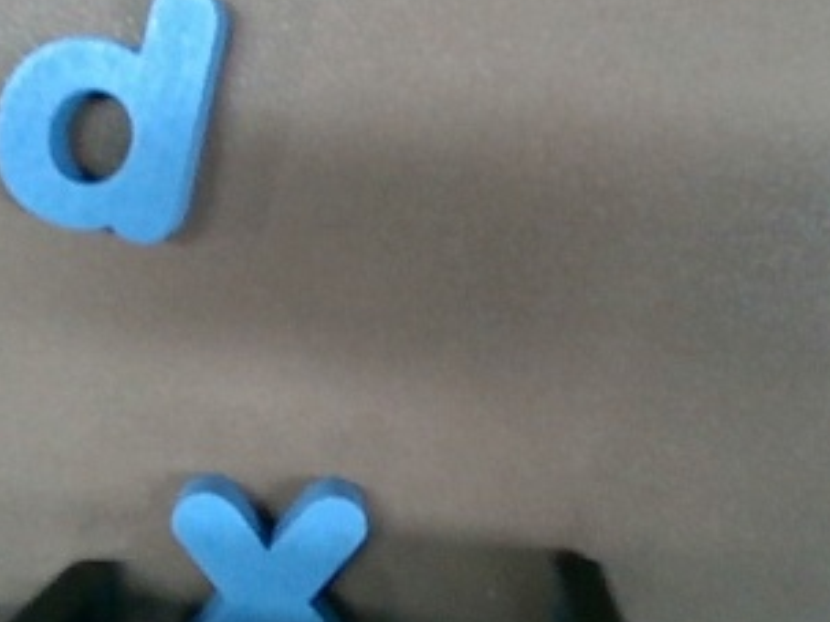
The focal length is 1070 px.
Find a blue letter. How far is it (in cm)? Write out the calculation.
Pixel: (165, 80)
Edge pixels: (8, 79), (206, 122)
Span in the image = sqrt((206 - 8)**2 + (122 - 79)**2) = 203 px
Real span ~ 2.6 cm
Depth = focal length * real span / span in the image = 1070 * 2.6 / 203 = 13.7 cm
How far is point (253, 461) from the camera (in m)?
0.148
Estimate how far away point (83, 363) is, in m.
0.145
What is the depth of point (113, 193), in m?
0.136
